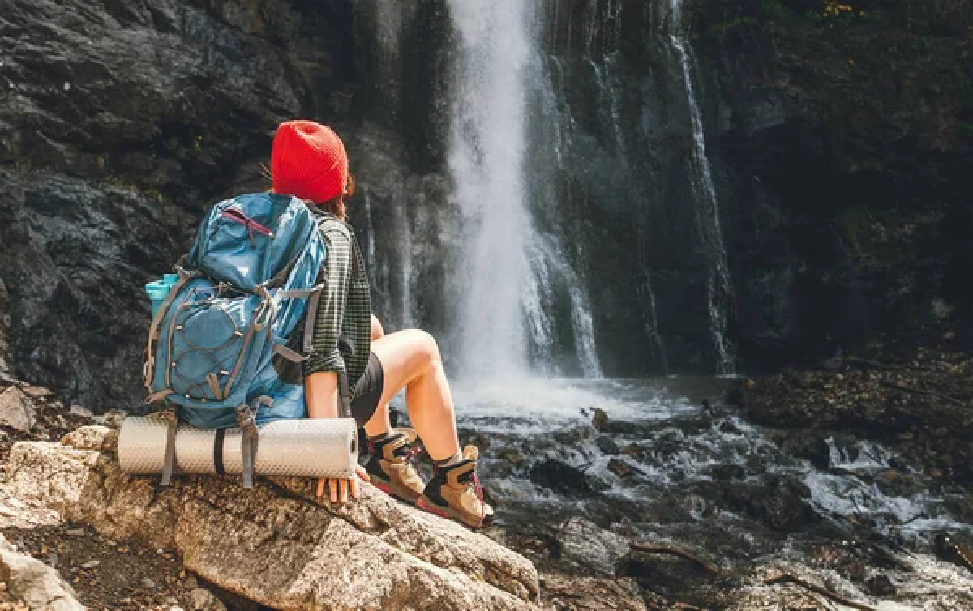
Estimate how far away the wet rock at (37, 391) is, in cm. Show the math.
Edge pixels: (22, 391), (53, 393)
True size ≈ 27.5 cm
Apparent size = √((53 − 22)² + (393 − 391)²) = 31 px
Focal length ≈ 830 px
Distance = focal length × true size / apparent size = 830 × 27.5 / 31 = 736.3 cm
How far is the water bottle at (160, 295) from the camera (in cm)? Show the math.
Edge pixels: (177, 273), (151, 313)
True size ≈ 17.6 cm
Apparent size = √((177 − 151)² + (313 − 273)²) = 48 px
Distance = focal length × true size / apparent size = 830 × 17.6 / 48 = 304.3 cm
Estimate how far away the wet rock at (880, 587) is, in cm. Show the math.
Edge pixels: (865, 586), (895, 586)
True size ≈ 25.0 cm
Apparent size = 895 − 865 = 30 px
Distance = focal length × true size / apparent size = 830 × 25.0 / 30 = 691.7 cm
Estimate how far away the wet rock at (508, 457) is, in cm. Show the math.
Edge pixels: (497, 450), (523, 460)
True size ≈ 33.3 cm
Apparent size = √((523 − 497)² + (460 − 450)²) = 28 px
Distance = focal length × true size / apparent size = 830 × 33.3 / 28 = 987.1 cm
